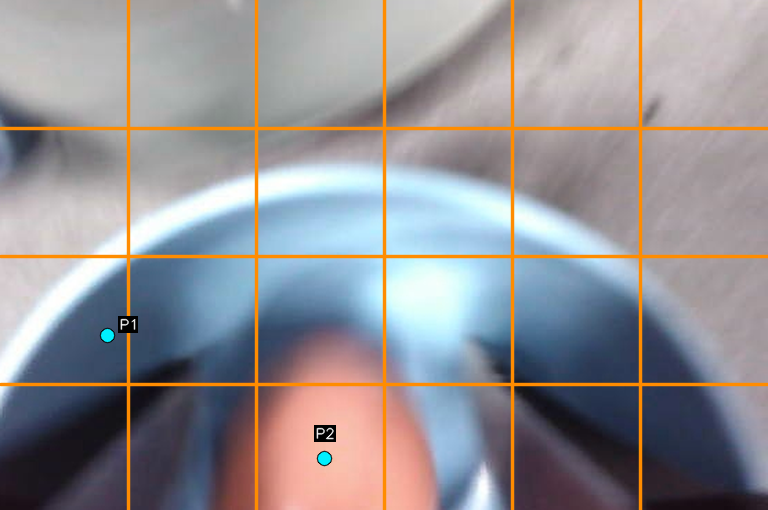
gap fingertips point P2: 30 mm
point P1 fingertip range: 49 mm
